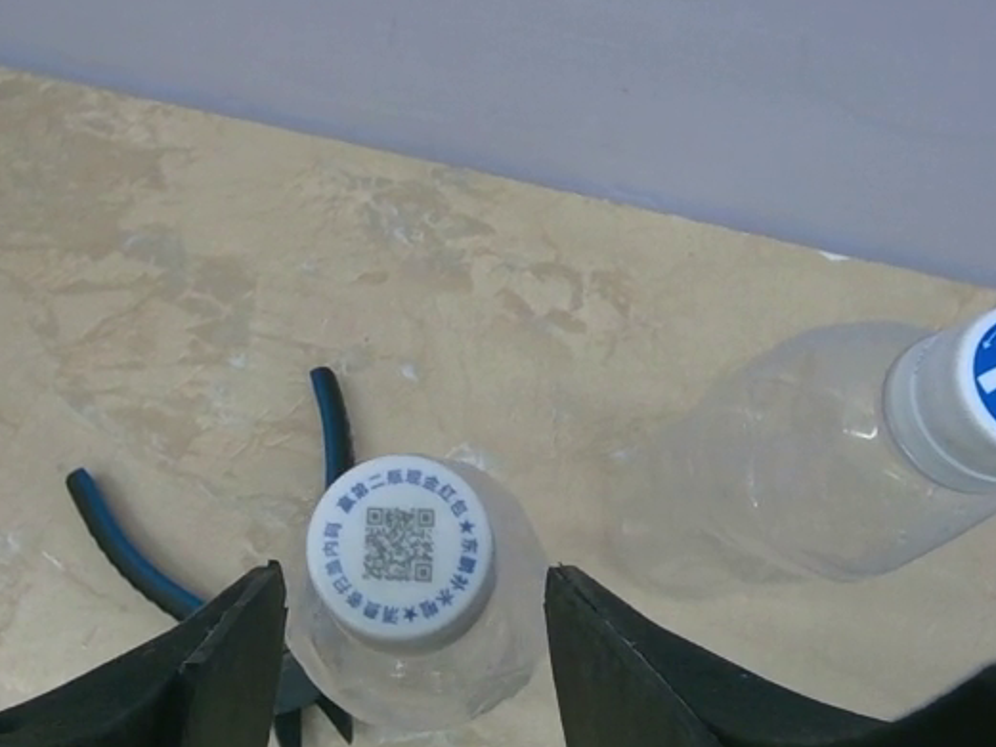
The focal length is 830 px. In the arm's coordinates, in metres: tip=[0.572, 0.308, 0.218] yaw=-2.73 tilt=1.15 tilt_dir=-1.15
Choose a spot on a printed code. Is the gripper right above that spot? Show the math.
Printed code: pixel (398, 543)
Where the gripper would land: (414, 590)
Gap right in the image ≈ -0.002 m
Gap up in the image ≈ 0.003 m
Image right, in the arm's axes = (cos(yaw), sin(yaw)) = (cos(-2.73), sin(-2.73)) = (-0.916, -0.400)
Image up, in the arm's axes = (-sin(yaw), cos(yaw)) = (0.400, -0.916)
Move = gap right × image right + gap up × image up = -0.002 × (-0.916, -0.400) + 0.003 × (0.400, -0.916) = (0.003, -0.002) m
Goal = tip + move = (0.572, 0.308) + (0.003, -0.002) = (0.575, 0.306) m
Distance to move = √(0.003² + (-0.002)²) = 0.004 m
Lined up (within 0.02 m)? 0.004 < 0.02, so yes
